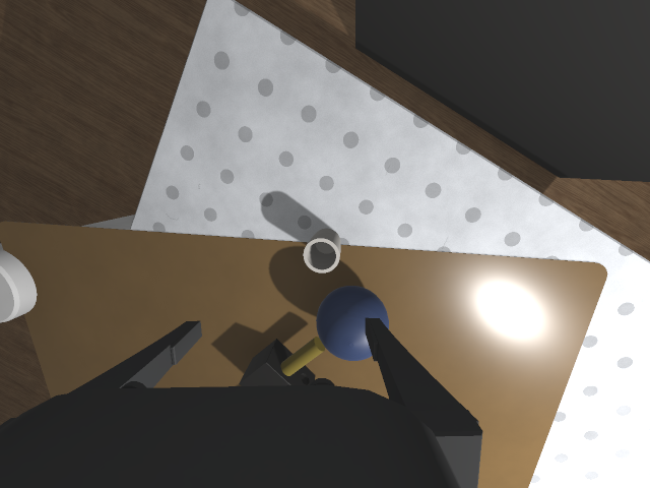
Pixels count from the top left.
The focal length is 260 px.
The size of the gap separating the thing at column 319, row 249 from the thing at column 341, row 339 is 2 centimetres.
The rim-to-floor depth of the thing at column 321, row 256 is 4 centimetres.
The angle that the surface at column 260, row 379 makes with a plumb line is 90°.
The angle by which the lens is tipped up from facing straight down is 17°.
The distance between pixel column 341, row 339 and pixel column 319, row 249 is 9 centimetres.
